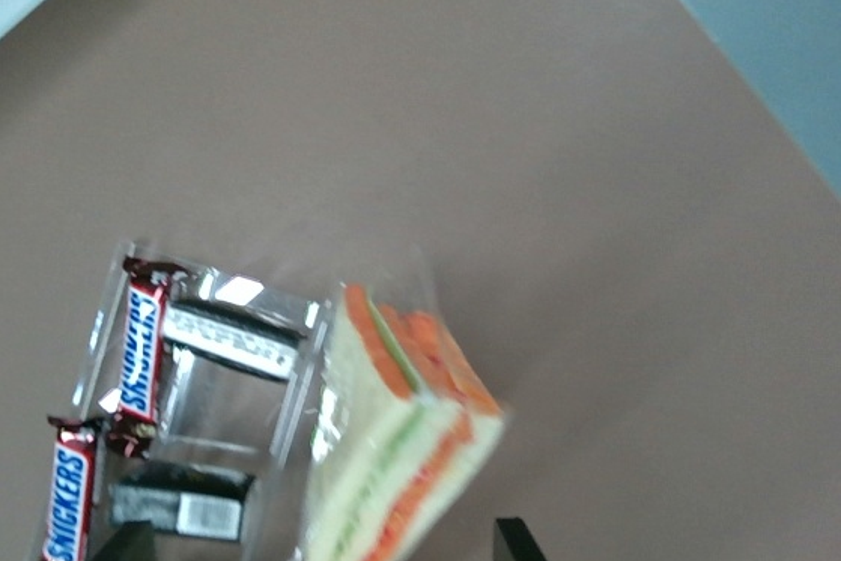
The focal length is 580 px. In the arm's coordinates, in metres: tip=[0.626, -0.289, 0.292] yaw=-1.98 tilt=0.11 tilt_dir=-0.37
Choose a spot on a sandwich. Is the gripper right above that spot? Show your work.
Sandwich: pixel (397, 438)
Where the gripper would land: (344, 452)
Error right in the picture ~ 0.021 m
Error up in the picture ~ 0.010 m
Picture right, in the arm's axes = (cos(yaw), sin(yaw)) = (cos(-1.98), sin(-1.98)) = (-0.398, -0.917)
Picture up, in the arm's axes = (-sin(yaw), cos(yaw)) = (0.917, -0.398)
Move = error right * picture right + error up * picture up = 0.021 * (-0.398, -0.917) + 0.010 * (0.917, -0.398) = (0.001, -0.023) m
Goal = tip + move = (0.626, -0.289) + (0.001, -0.023) = (0.627, -0.312) m
Length of the move = sqrt(0.001**2 + (-0.023)**2) = 0.023 m
Lined up (within 0.02 m)? 0.023 >= 0.02, so no
